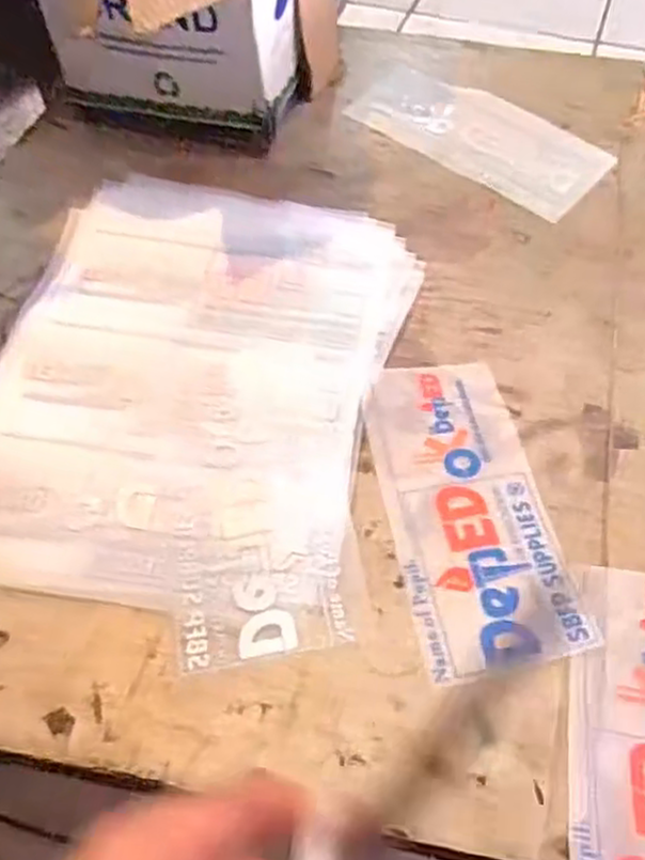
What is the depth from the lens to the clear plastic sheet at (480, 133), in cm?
73.9
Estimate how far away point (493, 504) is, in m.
0.50
